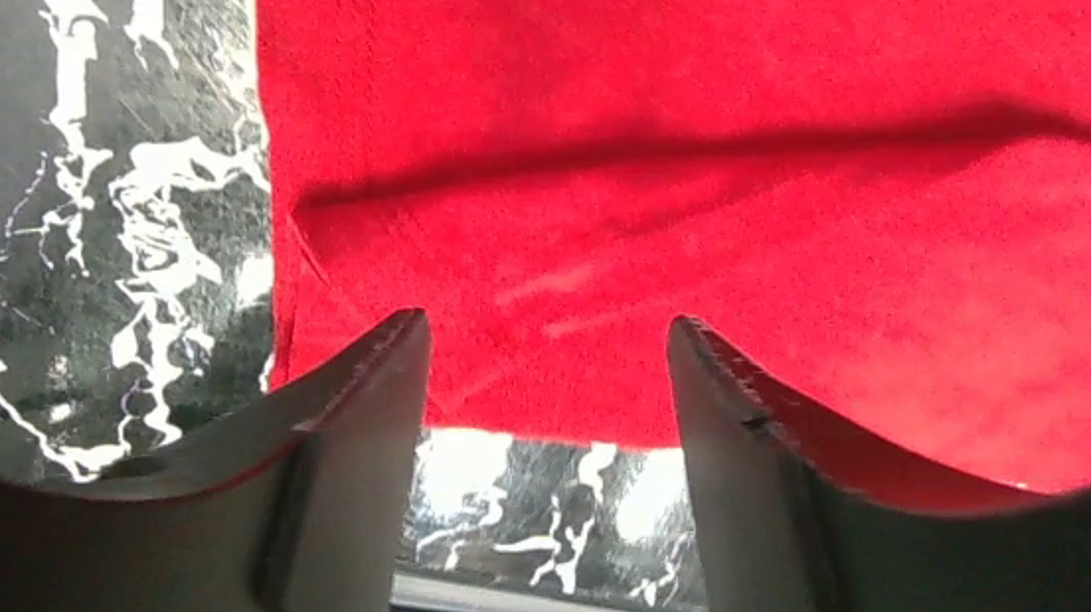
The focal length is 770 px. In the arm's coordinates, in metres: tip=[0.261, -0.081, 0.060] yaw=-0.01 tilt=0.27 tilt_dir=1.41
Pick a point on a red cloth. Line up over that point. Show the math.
Red cloth: pixel (781, 46)
Where the gripper would land: (542, 196)
Error right in the picture ≈ 0.052 m
Error up in the picture ≈ 0.040 m
Picture right, in the arm's axes = (cos(yaw), sin(yaw)) = (cos(-0.01), sin(-0.01)) = (1.000, -0.010)
Picture up, in the arm's axes = (-sin(yaw), cos(yaw)) = (0.010, 1.000)
Move = error right × picture right + error up × picture up = 0.052 × (1.000, -0.010) + 0.040 × (0.010, 1.000) = (0.052, 0.039) m
New position = tip + move = (0.261, -0.081) + (0.052, 0.039) = (0.313, -0.042) m
Length of the move = √(0.052² + 0.039²) = 0.065 m
Lined up before moving (within 0.02 m)? 0.065 ≥ 0.02, so no
